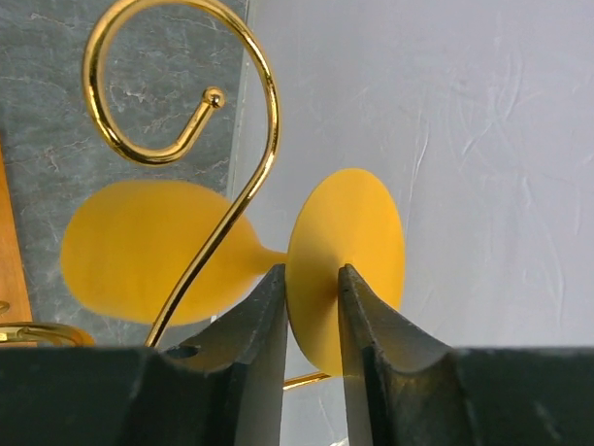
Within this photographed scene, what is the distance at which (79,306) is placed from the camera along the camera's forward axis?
418mm

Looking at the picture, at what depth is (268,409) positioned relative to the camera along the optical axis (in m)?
0.078

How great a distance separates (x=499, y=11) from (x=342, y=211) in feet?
1.140

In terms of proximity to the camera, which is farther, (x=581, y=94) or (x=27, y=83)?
(x=27, y=83)

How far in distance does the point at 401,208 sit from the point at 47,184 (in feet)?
1.103

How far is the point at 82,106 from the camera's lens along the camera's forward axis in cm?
40.6

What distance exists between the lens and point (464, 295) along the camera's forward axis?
0.377 metres

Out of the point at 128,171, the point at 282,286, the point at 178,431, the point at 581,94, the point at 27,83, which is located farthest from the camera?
the point at 128,171

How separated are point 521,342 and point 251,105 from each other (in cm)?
41.5

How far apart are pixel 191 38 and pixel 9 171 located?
9.53 inches

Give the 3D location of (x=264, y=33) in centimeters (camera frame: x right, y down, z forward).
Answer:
(-4.3, -25.3, 56.2)

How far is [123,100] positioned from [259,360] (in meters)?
0.429

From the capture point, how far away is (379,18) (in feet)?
1.522

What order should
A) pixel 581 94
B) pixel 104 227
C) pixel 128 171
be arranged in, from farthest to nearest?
pixel 128 171 → pixel 581 94 → pixel 104 227

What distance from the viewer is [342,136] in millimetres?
485

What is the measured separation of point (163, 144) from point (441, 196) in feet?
0.990

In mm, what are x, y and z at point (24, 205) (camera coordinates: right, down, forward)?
(-238, -15, 377)

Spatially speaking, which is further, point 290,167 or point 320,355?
point 290,167

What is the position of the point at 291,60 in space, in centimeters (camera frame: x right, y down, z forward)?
(-0.6, -21.1, 54.7)

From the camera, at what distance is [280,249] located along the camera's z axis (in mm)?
534

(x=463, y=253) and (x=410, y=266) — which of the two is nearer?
(x=463, y=253)

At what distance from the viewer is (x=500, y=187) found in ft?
1.196

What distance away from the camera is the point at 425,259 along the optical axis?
405mm
